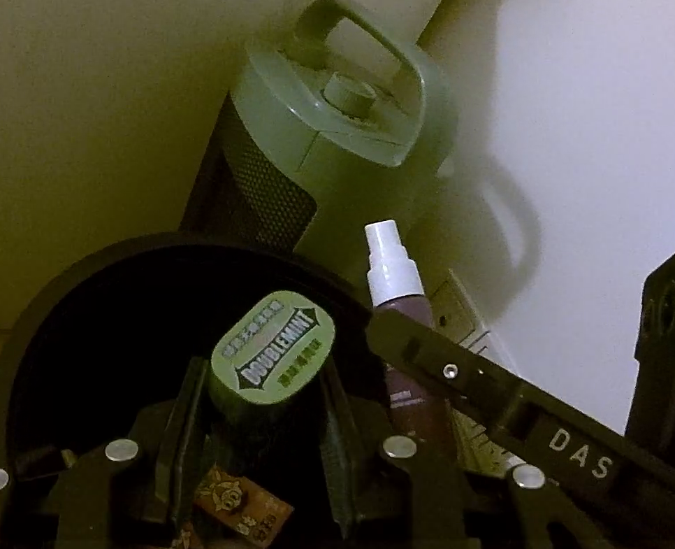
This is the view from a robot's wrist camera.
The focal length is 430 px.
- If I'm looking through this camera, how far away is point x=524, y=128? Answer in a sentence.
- The camera sees point x=524, y=128 at a depth of 15.2in.
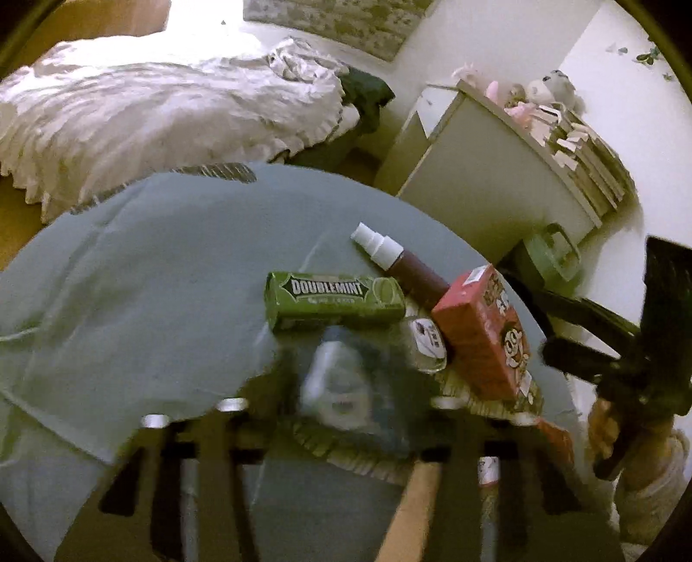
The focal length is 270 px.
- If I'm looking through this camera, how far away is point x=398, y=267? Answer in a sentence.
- The camera sees point x=398, y=267 at a depth of 7.2in.
